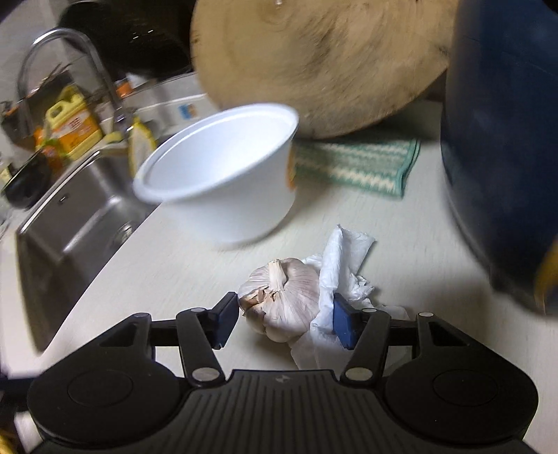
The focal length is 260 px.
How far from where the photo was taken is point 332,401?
0.05 metres

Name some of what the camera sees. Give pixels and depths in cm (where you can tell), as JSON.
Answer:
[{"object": "crumpled tissue", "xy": [344, 258]}, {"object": "garlic", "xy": [284, 296], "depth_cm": 12.6}, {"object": "cup", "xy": [223, 182], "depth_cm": 15.9}]

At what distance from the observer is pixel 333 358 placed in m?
0.11

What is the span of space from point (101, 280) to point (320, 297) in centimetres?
24.6

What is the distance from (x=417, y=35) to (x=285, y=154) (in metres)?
0.17

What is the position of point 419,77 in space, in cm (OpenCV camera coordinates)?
(12.0, -13.8, 17.6)

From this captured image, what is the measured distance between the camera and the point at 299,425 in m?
0.04

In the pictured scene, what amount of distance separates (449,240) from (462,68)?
132mm

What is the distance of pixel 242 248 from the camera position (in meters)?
0.22

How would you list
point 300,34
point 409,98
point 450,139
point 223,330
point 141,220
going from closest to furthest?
1. point 223,330
2. point 450,139
3. point 409,98
4. point 300,34
5. point 141,220

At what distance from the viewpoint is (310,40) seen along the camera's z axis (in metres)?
0.22

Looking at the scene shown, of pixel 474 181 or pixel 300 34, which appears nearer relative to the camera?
pixel 474 181

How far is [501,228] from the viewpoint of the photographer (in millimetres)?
103

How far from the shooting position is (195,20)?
0.951ft

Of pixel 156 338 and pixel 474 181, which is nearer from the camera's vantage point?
pixel 156 338

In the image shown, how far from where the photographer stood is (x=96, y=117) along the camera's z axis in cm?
68.8

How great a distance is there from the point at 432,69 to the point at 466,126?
10.0 cm

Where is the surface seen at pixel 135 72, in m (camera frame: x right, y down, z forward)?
(-0.366, -0.403, 0.479)
